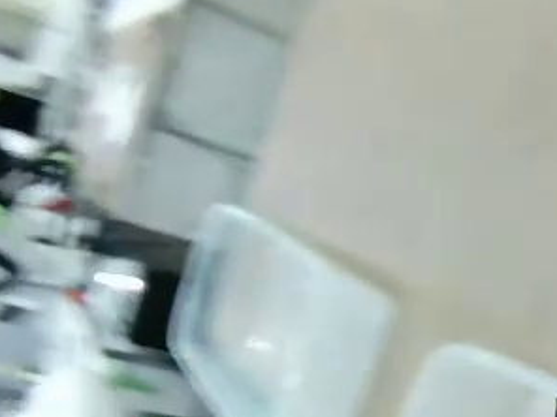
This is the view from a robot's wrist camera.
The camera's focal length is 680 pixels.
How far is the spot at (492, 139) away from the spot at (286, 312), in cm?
37.3 cm.
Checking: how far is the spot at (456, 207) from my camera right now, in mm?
639 mm.
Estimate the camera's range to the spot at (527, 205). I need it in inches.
21.9 in.
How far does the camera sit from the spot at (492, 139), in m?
0.616 m.
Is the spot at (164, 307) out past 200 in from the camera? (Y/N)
N.
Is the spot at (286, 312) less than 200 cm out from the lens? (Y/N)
Y.
